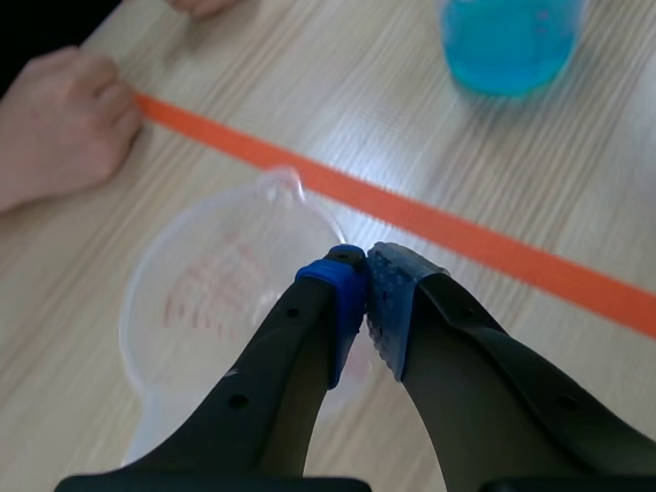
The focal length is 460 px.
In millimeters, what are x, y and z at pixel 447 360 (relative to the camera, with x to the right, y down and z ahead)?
(23, 22, 86)

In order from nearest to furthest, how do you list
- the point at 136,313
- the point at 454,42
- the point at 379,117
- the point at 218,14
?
the point at 136,313 → the point at 454,42 → the point at 379,117 → the point at 218,14

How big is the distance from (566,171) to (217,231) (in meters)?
0.183

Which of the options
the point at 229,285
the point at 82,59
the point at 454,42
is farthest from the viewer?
the point at 82,59

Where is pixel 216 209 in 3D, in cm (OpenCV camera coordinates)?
(-4.6, -1.5, 18.7)

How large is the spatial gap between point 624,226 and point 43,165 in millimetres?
368

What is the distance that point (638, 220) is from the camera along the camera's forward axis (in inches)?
8.59

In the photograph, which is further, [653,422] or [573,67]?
[573,67]

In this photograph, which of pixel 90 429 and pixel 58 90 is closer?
pixel 90 429

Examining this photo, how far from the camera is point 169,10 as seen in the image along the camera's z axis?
0.433 m

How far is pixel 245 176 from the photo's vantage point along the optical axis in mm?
308

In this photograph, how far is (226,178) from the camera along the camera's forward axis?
1.026 feet

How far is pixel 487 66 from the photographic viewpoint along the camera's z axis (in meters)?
0.253

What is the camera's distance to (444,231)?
9.69 inches

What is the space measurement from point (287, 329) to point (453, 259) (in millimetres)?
170

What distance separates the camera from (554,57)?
245 millimetres

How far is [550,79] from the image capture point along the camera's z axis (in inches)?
10.35

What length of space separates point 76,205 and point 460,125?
0.287 metres

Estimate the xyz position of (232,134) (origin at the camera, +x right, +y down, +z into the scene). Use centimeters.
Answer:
(-6.9, -8.1, 33.1)

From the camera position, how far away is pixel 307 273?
10.6 centimetres

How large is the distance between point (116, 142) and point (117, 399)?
0.603ft

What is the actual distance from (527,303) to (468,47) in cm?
14.1
